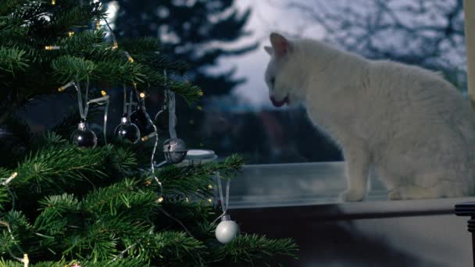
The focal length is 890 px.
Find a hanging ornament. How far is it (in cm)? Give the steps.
Pixel: (226, 219)
Edges: (218, 172), (227, 243)
Apparent size = sqrt((227 - 218)^2 + (243 - 172)^2) = 72 px
Physical size: about 11.6 cm
Distance = focal length * physical size / apparent size = 890 * 11.6 / 72 = 143.4 cm
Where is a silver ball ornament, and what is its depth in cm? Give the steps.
Pixel: (83, 137)
Edges: (77, 126), (92, 147)
Apparent size = sqrt((92 - 77)^2 + (147 - 126)^2) = 26 px
Physical size: about 4.2 cm
Distance = focal length * physical size / apparent size = 890 * 4.2 / 26 = 143.8 cm
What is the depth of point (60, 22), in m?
1.467
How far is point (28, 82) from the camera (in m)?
1.392
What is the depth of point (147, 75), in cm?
140.1
